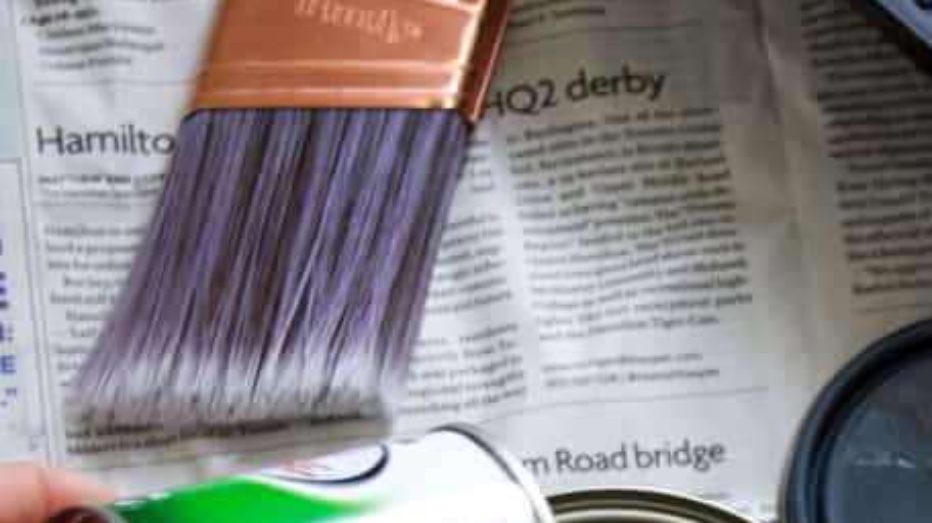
What's the actual width across the purple stained bristle at (278, 270) in inches? No need to be exact.
3 inches.
